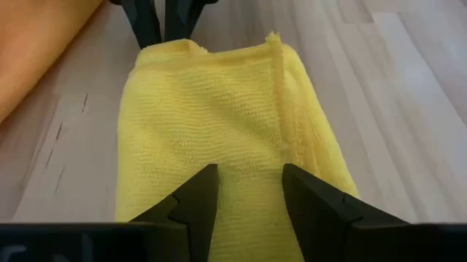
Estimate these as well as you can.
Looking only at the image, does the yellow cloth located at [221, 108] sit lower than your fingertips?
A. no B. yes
A
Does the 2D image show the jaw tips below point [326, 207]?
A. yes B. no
B
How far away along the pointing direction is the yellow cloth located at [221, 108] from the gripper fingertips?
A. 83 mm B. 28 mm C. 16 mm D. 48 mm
C
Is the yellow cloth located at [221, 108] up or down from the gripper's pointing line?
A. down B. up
B
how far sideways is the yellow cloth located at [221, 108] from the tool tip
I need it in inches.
0.6 in left
